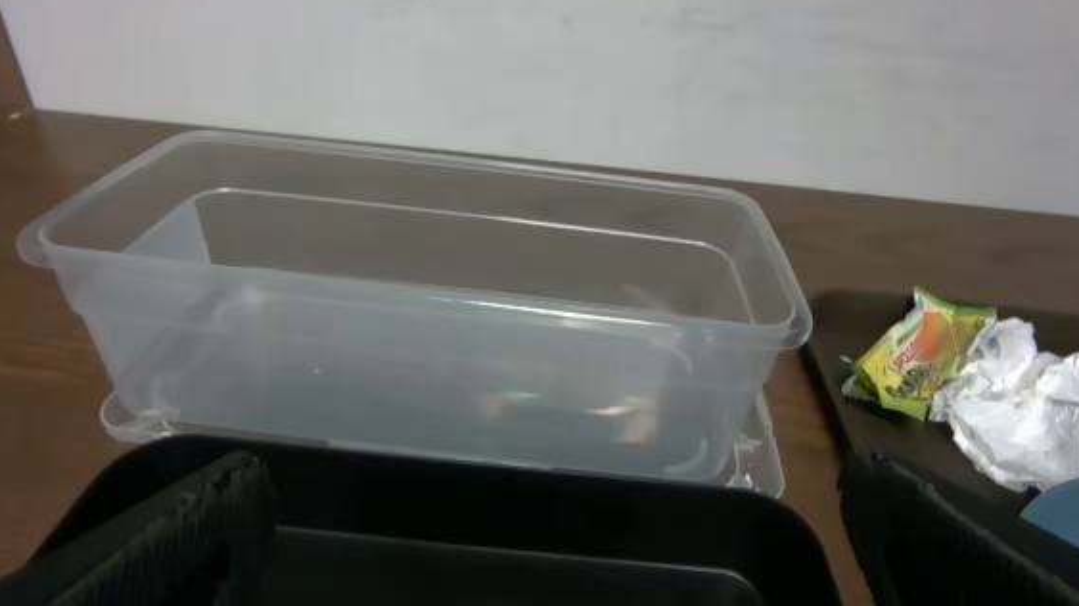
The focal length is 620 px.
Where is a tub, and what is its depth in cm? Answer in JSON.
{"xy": [416, 302], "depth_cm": 24.0}
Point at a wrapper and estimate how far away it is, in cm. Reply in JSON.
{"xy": [917, 351], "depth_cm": 37.0}
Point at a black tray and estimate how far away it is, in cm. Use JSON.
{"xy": [512, 511], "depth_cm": 24.9}
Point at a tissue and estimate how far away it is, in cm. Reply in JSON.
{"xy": [1037, 403], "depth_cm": 33.0}
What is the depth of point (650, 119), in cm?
58.4
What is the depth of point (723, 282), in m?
0.341
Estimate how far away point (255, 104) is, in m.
0.599
